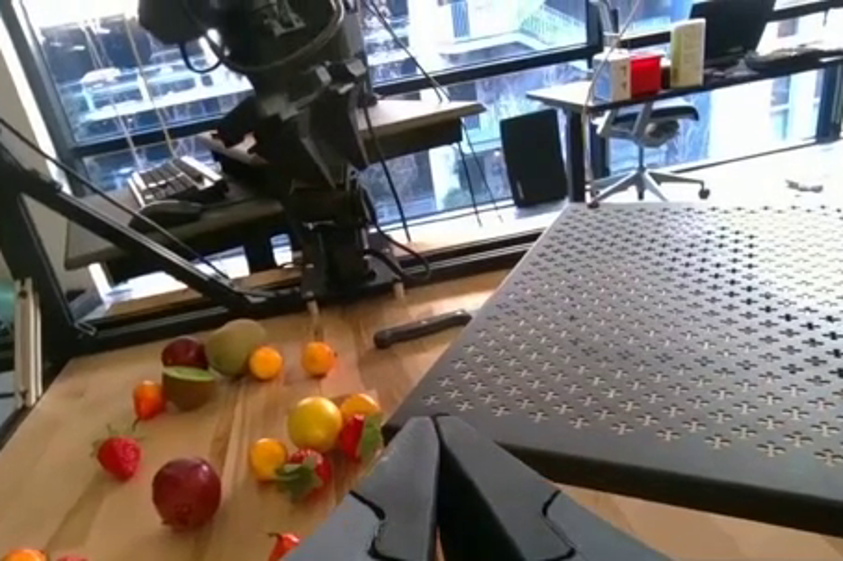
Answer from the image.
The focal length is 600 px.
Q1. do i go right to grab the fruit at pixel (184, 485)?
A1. nope

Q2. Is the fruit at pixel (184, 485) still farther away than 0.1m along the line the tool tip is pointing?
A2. yep

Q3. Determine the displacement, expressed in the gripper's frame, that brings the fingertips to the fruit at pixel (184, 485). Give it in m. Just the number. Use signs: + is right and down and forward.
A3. (-0.148, 0.181, 0.250)

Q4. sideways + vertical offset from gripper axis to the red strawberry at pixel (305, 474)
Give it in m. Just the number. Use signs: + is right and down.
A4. (-0.069, 0.182)

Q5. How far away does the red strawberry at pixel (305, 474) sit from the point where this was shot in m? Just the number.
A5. 0.421

